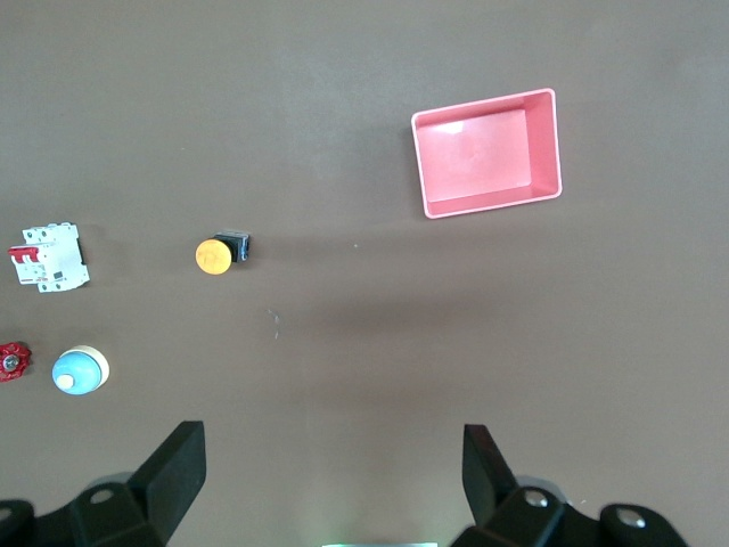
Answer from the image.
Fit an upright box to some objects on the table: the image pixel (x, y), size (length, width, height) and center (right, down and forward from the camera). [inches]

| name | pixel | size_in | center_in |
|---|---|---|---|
| pink plastic tray | [500, 152] | [5.6, 4.5, 2.3] | [5.2, -5.1, 19.3] |
| white circuit breaker | [50, 258] | [3.1, 2.1, 2.2] | [-15.1, -0.7, 21.1] |
| blue and white button | [81, 369] | [2.3, 1.8, 1.6] | [-14.7, 5.0, 22.9] |

